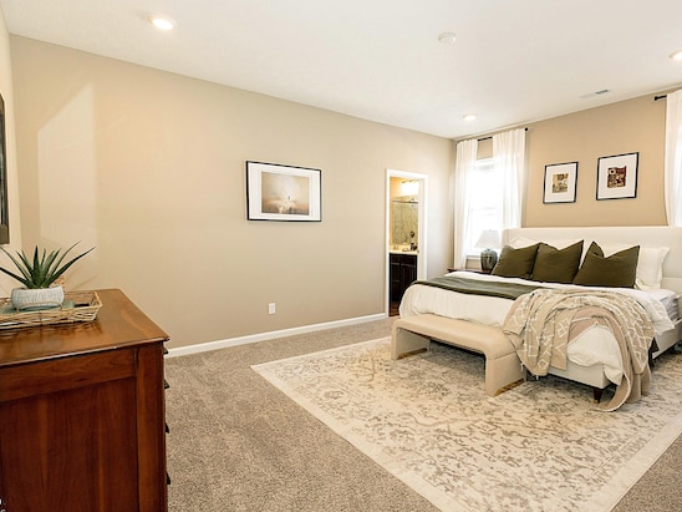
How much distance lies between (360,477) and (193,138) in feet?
10.9

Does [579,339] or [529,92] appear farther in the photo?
[529,92]

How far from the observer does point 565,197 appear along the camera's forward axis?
468 cm

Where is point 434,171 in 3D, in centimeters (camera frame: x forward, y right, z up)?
(585, 147, 132)

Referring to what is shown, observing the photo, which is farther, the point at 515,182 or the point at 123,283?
the point at 515,182

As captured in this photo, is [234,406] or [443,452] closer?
[443,452]

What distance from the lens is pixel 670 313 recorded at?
135 inches

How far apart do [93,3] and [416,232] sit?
5.36 meters

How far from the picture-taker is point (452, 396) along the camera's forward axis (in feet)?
9.12

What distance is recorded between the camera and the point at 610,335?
8.19 ft

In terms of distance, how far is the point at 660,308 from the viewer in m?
3.01

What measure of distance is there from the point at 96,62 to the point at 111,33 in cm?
48

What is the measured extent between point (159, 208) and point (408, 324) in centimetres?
257

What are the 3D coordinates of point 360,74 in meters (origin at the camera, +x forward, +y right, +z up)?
(3.61, 0.19, 1.73)

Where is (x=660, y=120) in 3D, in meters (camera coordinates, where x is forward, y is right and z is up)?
(3.87, 3.38, 1.44)

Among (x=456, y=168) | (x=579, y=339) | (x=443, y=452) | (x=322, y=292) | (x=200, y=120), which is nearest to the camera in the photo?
(x=443, y=452)

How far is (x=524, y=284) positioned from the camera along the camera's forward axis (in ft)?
12.2

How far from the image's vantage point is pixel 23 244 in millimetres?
3081

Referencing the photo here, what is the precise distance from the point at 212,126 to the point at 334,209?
1690 mm

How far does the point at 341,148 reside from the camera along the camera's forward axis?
483 cm

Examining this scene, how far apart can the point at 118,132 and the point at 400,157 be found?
3445mm

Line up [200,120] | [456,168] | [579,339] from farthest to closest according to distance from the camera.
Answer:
[456,168] → [200,120] → [579,339]

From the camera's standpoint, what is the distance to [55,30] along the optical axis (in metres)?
2.97
